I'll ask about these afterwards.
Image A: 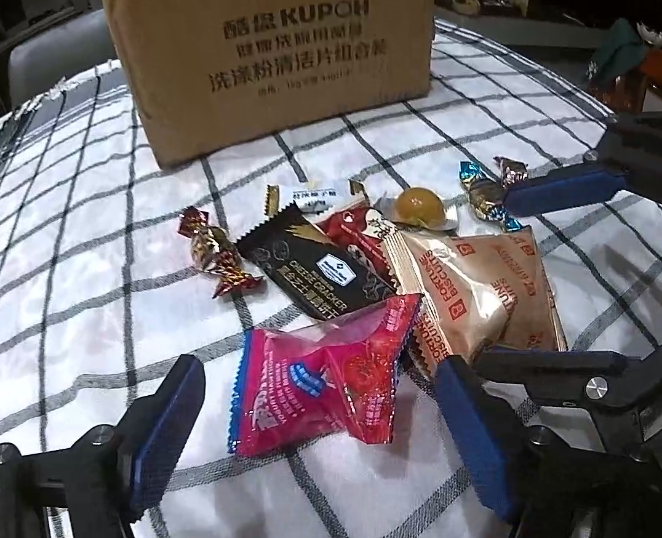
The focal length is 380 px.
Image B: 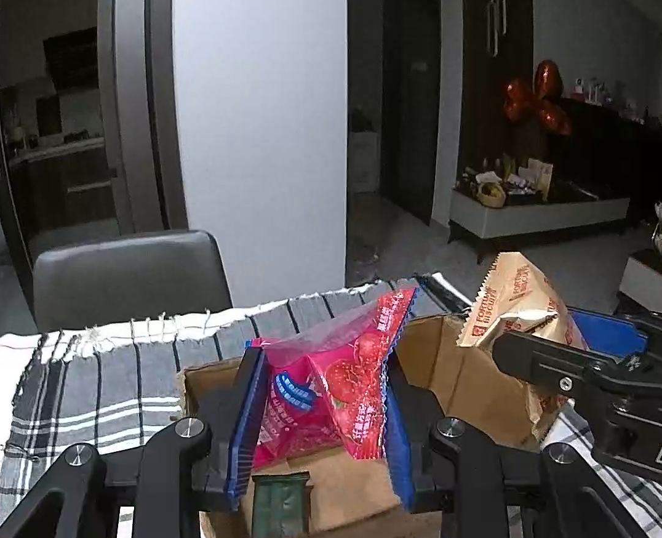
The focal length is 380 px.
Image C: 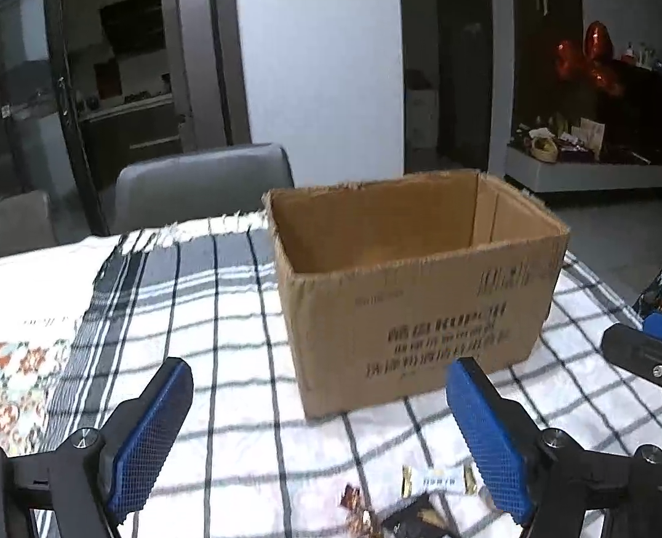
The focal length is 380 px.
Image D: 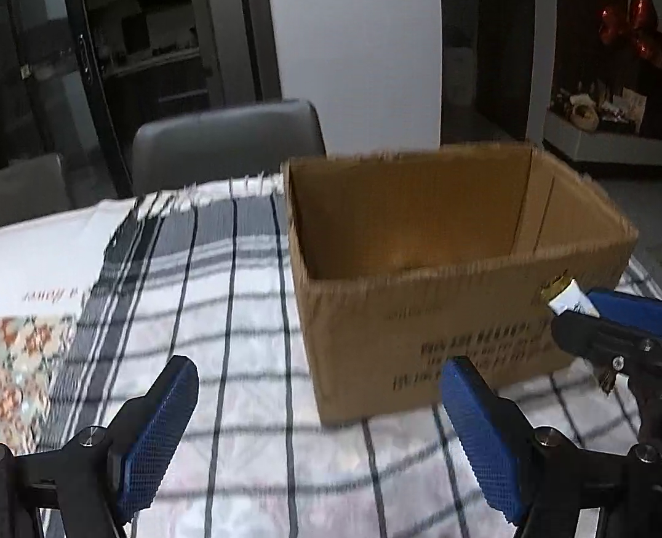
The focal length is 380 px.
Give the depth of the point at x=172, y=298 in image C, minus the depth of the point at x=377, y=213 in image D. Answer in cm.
14.6 centimeters

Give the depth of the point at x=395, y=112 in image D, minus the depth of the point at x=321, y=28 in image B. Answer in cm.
21.6 centimeters

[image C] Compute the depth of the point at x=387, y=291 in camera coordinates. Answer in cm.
About 24.4 centimeters

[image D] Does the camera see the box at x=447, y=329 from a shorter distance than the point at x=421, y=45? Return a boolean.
True

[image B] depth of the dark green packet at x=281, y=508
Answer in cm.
About 28.2 centimeters

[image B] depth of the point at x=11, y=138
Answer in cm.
About 237.5 centimeters

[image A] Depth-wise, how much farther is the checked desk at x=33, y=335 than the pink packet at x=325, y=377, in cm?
About 4.9 centimeters

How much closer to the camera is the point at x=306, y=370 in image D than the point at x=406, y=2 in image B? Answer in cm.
218.4 centimeters

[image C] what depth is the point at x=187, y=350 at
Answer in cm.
About 39.0 centimeters

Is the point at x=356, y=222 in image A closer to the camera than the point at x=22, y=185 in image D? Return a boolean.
True

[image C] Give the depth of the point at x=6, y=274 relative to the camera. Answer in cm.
About 55.3 centimeters

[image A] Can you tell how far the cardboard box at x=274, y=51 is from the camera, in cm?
About 21.9 centimeters

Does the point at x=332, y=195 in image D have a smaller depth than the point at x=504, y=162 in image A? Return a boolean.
False

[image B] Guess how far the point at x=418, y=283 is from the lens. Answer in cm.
About 67.4 centimeters

